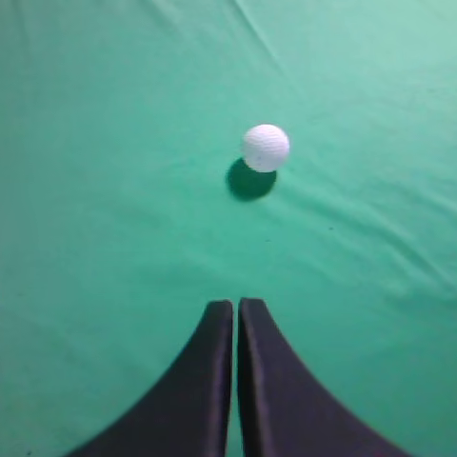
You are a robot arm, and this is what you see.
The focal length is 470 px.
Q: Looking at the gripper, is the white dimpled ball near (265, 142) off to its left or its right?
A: Right
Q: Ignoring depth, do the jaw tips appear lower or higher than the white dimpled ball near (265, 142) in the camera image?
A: Lower
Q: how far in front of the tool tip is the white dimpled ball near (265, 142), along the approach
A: Approx. 10.4 in
